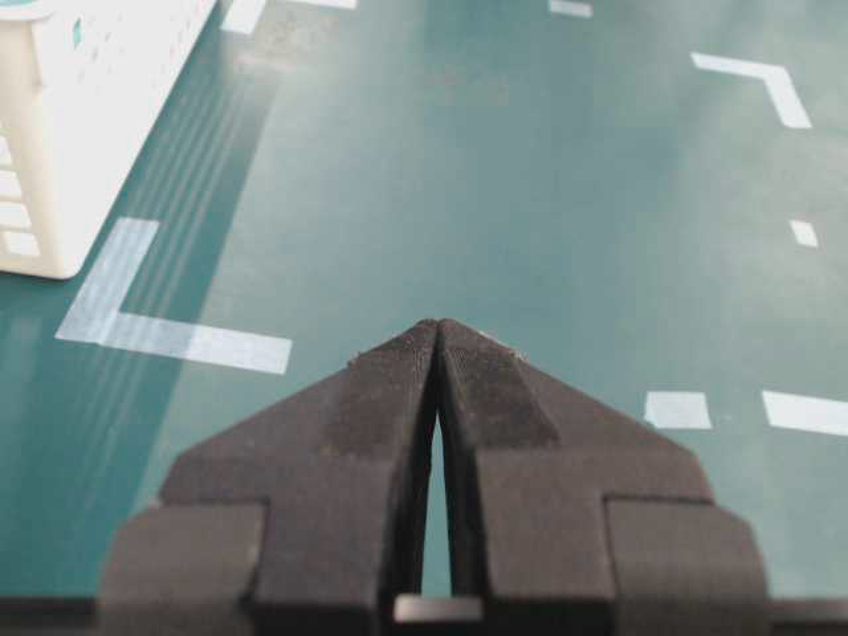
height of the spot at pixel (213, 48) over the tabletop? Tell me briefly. It's 0.0 centimeters up.
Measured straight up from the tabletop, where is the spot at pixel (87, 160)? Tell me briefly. It's 3.9 centimeters up.
